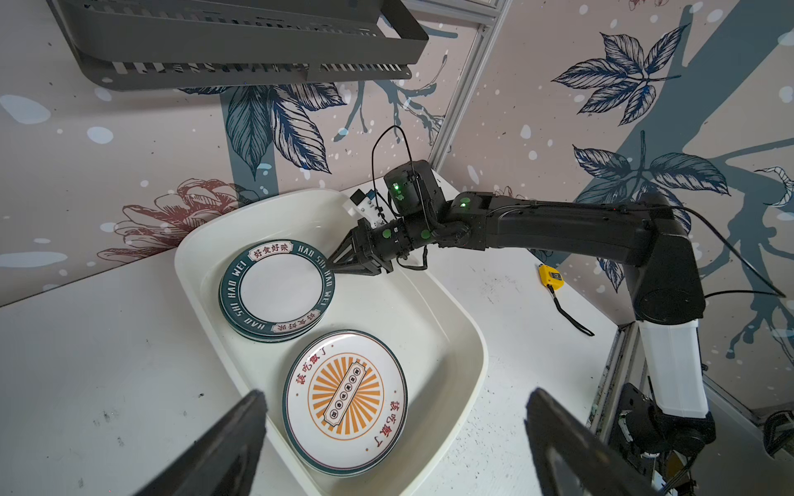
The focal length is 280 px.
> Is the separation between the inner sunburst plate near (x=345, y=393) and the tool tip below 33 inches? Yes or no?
Yes.
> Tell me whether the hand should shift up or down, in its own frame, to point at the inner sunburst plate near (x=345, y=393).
Down.
